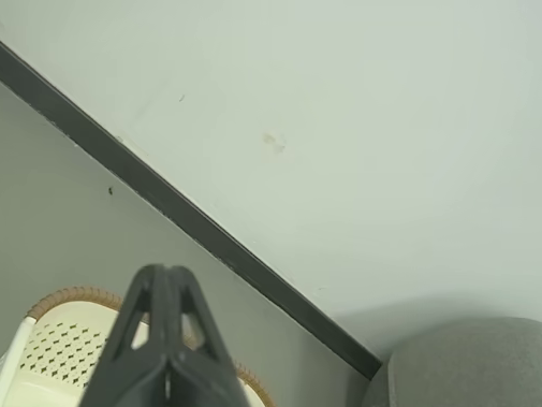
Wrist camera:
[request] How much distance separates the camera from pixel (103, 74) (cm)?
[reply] It's 69.1 cm away.
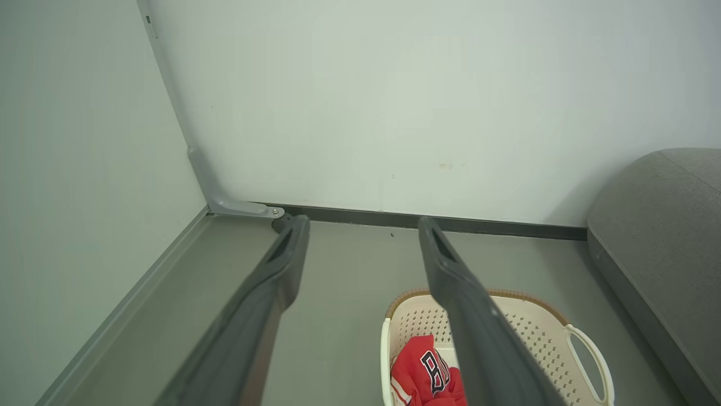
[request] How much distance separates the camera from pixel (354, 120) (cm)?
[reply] It's 63.6 cm away.
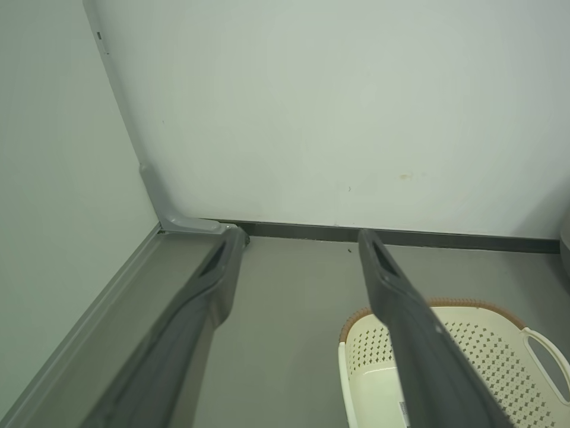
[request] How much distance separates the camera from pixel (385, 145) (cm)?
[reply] It's 64.2 cm away.
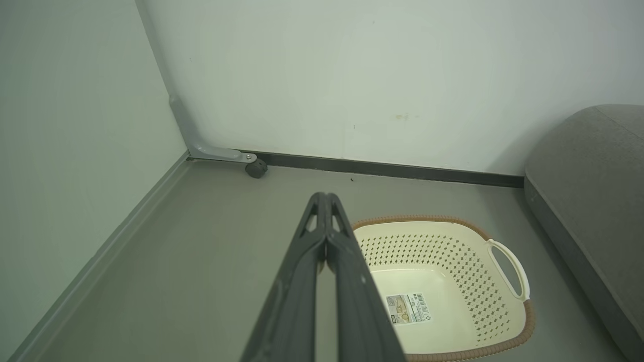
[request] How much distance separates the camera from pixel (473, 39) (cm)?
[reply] It's 53.5 cm away.
